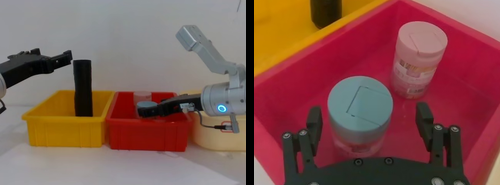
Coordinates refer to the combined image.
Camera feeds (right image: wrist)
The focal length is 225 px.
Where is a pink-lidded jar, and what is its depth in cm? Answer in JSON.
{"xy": [418, 58], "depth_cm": 21.3}
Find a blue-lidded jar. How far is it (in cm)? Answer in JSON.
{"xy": [360, 113], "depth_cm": 16.0}
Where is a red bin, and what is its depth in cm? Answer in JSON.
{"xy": [469, 91], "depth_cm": 27.2}
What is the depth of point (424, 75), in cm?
23.2
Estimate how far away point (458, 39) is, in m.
0.258
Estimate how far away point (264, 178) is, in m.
0.204
